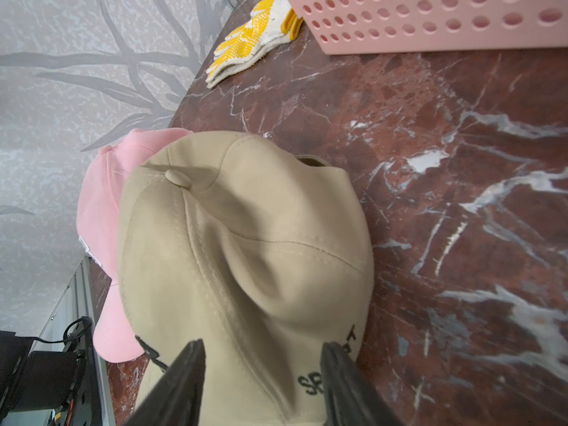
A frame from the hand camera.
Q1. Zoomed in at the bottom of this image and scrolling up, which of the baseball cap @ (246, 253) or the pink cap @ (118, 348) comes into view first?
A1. The pink cap.

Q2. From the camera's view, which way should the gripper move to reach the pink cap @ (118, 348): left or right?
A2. Left.

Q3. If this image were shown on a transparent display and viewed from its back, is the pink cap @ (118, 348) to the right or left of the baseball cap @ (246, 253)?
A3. Right.

